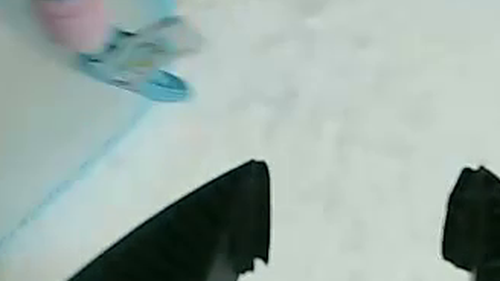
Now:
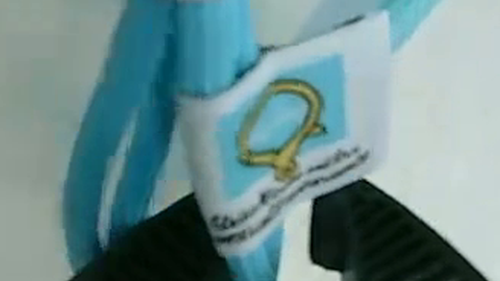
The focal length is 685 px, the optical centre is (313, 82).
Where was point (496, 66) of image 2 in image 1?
out of view
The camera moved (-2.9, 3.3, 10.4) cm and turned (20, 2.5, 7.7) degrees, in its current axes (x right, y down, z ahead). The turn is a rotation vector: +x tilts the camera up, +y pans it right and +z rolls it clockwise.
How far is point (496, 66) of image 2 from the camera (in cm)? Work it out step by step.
Match in image 1: out of view, so can't triangulate
Depth ≈ 34.1 cm
